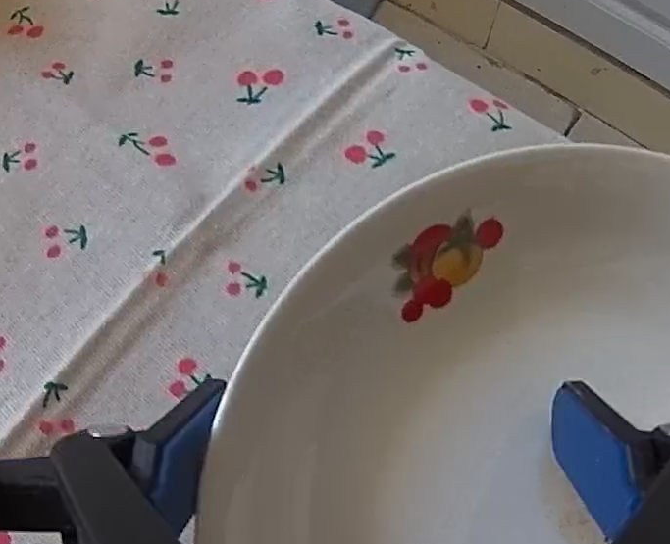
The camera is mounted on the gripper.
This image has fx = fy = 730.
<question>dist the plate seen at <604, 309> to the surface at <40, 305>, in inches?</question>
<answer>Around 5.6 inches</answer>
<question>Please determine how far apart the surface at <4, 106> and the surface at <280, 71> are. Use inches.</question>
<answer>Around 3.5 inches</answer>
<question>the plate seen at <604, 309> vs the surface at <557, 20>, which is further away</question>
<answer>The surface at <557, 20></answer>
